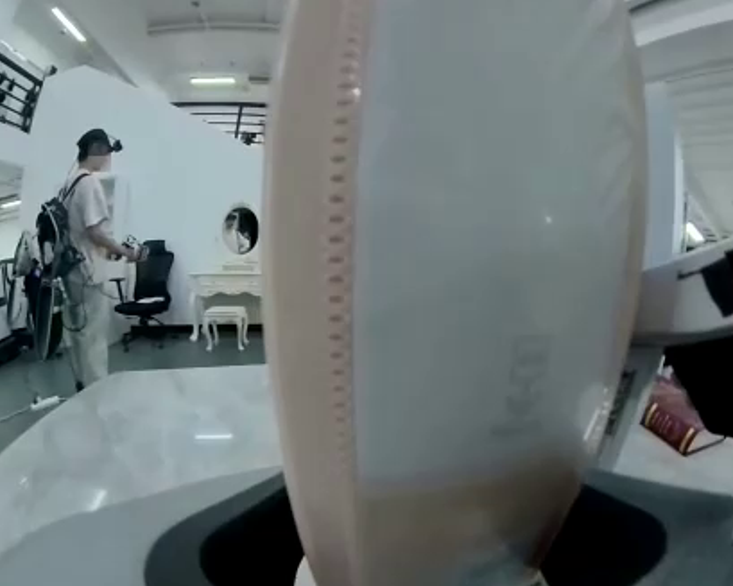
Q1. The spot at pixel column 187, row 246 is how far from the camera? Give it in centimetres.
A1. about 315.6cm

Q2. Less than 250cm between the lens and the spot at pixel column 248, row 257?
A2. no

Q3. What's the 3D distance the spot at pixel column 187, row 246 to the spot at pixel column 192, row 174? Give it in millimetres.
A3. about 899mm

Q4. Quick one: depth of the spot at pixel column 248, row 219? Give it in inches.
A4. about 132.1in

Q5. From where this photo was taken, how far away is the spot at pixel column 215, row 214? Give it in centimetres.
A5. about 324.2cm

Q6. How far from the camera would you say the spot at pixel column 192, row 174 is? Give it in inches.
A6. about 123.5in

